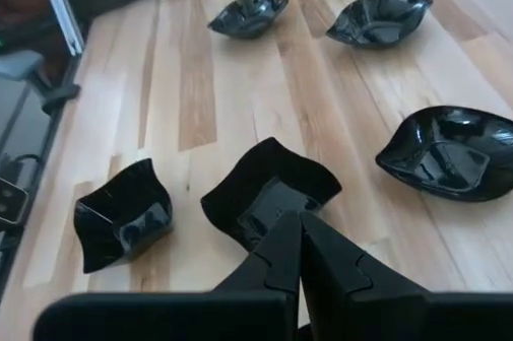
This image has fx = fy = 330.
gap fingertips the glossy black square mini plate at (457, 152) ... 178mm
